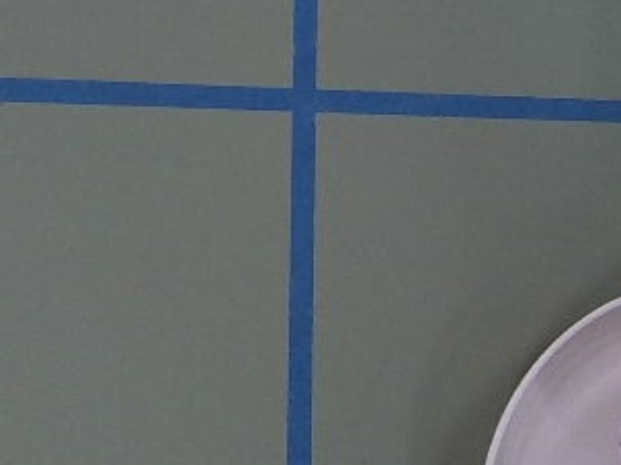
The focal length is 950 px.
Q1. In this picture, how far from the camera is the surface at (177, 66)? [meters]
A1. about 0.399m

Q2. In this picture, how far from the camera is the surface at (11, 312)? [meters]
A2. about 0.392m

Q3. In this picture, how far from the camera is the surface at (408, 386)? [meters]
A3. about 0.405m

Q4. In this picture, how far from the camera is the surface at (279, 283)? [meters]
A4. about 0.401m

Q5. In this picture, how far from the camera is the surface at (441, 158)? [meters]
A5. about 0.408m

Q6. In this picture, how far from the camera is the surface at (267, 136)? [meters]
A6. about 0.402m

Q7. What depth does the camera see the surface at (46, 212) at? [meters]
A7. about 0.394m

